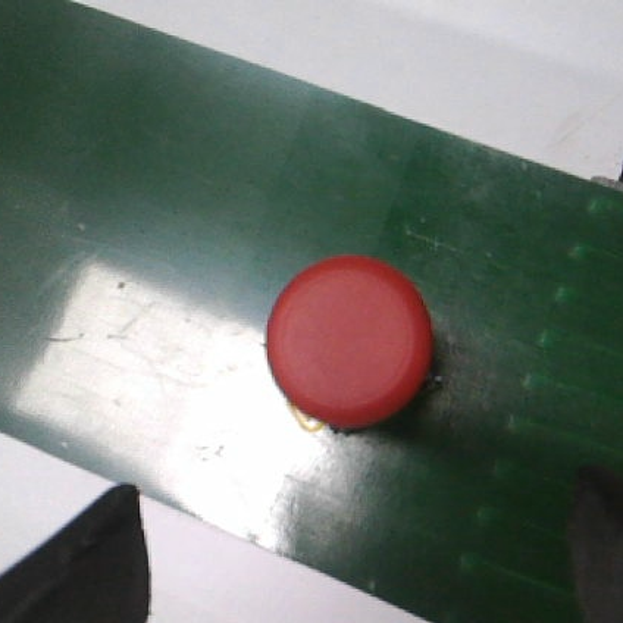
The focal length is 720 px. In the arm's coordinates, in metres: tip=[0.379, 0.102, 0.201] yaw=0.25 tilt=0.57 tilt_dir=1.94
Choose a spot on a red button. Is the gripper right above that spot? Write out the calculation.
Red button: at (350, 338)
Where the gripper would land: (395, 512)
Gap right in the image ~ -0.006 m
Gap up in the image ~ 0.040 m
Image right, in the arm's axes = (cos(yaw), sin(yaw)) = (cos(0.25), sin(0.25)) = (0.969, 0.247)
Image up, in the arm's axes = (-sin(yaw), cos(yaw)) = (-0.247, 0.969)
Move = gap right * image right + gap up * image up = -0.006 * (0.969, 0.247) + 0.040 * (-0.247, 0.969) = (-0.016, 0.037) m
New position = tip + move = (0.379, 0.102) + (-0.016, 0.037) = (0.363, 0.139) m
Distance to move = sqrt((-0.016)**2 + 0.037**2) = 0.040 m
Lined up (within 0.02 m)? 0.040 >= 0.02, so no
